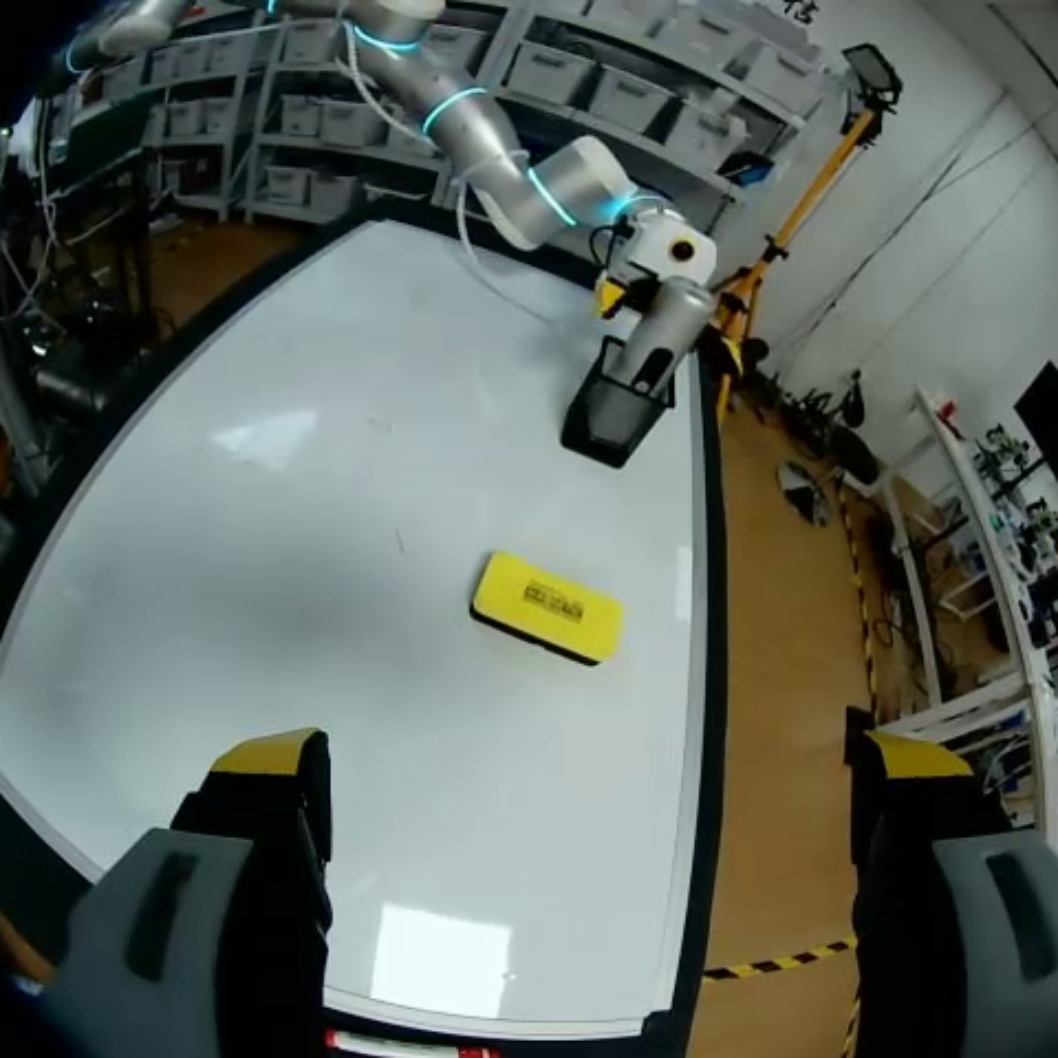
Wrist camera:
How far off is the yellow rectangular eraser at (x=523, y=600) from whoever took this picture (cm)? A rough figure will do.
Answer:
Roughly 33 cm.
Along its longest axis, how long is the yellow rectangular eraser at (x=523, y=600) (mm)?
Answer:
around 108 mm
